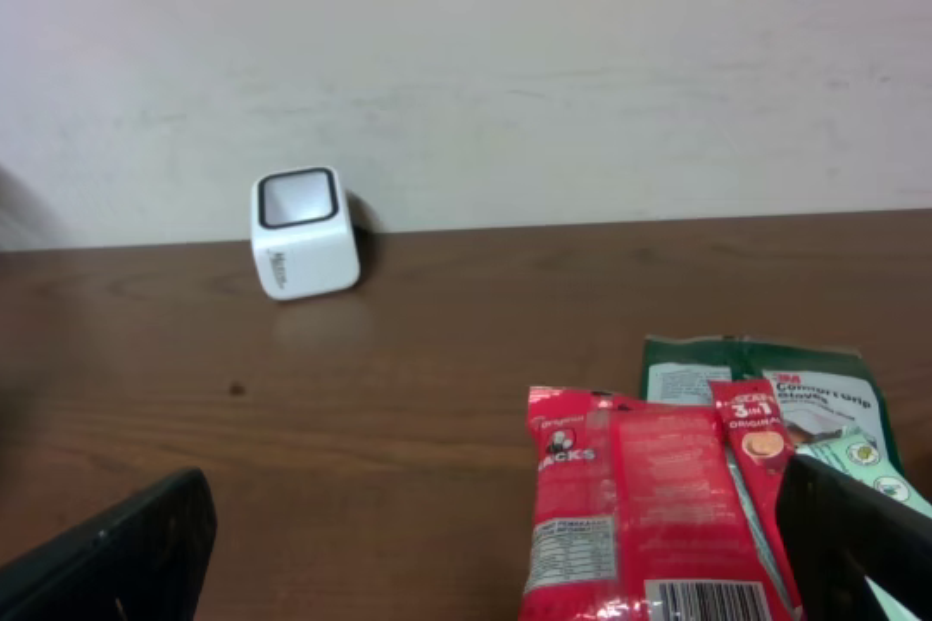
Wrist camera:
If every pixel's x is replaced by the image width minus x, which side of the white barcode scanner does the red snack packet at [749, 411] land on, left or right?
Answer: left
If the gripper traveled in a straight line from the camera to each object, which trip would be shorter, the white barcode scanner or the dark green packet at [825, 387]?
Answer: the dark green packet
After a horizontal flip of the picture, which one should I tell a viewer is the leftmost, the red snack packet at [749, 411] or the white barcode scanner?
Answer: the red snack packet
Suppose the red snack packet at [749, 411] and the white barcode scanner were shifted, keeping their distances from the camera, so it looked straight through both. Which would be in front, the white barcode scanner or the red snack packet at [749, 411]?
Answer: the red snack packet
